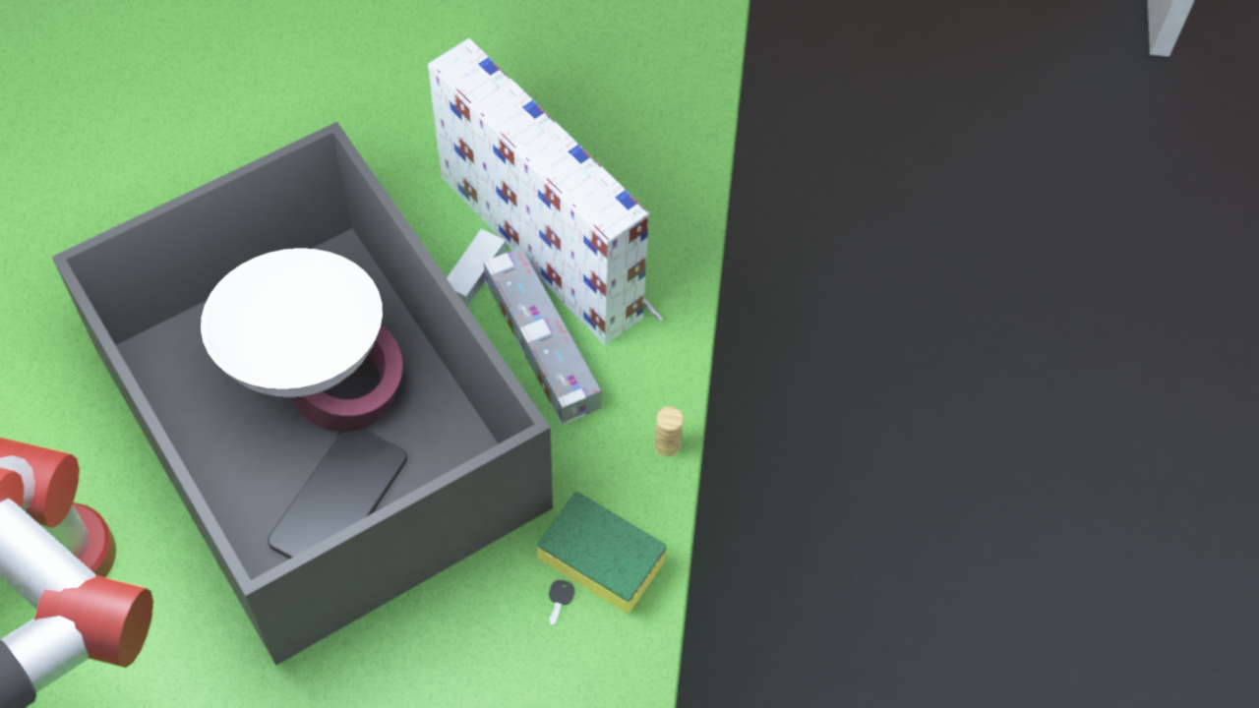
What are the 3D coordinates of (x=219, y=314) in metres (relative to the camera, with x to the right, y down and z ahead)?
(-0.388, -0.038, 1.661)

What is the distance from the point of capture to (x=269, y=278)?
1.695 meters

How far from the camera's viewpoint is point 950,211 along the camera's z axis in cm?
265.5

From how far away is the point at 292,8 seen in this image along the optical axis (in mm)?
2014

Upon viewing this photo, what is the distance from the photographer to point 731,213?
2.644m

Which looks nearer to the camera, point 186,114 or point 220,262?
point 220,262

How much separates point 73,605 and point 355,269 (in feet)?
1.443

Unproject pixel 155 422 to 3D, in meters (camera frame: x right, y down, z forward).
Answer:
(-0.419, 0.060, 1.552)

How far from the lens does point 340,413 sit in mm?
1683

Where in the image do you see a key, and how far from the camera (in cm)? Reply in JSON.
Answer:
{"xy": [560, 596], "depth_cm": 165.8}

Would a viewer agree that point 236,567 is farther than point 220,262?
No

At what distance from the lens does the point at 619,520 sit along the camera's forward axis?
1664 mm

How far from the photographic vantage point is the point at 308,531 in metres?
1.676

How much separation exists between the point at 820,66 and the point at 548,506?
1.307 meters

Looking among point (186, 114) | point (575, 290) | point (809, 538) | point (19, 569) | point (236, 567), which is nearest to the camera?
point (19, 569)

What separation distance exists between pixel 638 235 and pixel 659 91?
13.67 inches

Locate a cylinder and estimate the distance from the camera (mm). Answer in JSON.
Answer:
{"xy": [669, 432], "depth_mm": 1690}

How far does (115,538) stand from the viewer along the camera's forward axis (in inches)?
66.13

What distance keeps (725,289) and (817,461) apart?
30.5cm
